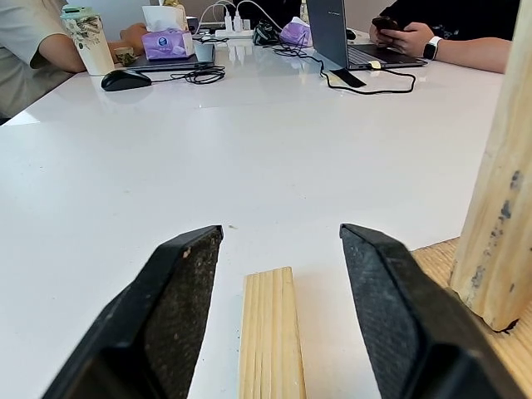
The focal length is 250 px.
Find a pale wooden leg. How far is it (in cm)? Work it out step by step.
Pixel: (270, 349)
Edges: (242, 333), (298, 333)
Apparent size = 298 - 242 = 56 px
Actual size: about 3.2 cm
Distance = focal length * actual size / apparent size = 250 * 3.2 / 56 = 14.3 cm
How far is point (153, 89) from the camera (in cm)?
61.0
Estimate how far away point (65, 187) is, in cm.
29.8
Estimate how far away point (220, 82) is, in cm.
65.4
